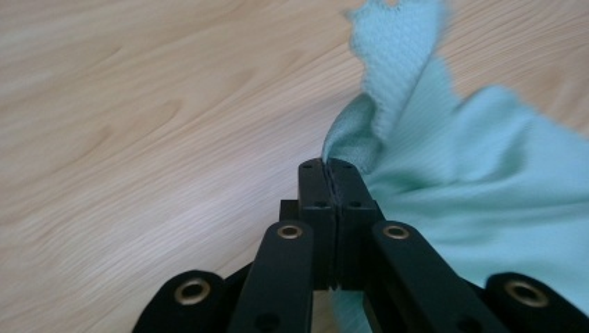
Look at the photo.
The depth of the cloth near (445, 188) is 0.155 m.
Along the camera's viewing axis, pixel (54, 111) is 0.177 m out.
As for pixel (335, 165) and pixel (15, 22), the farther away is pixel (15, 22).
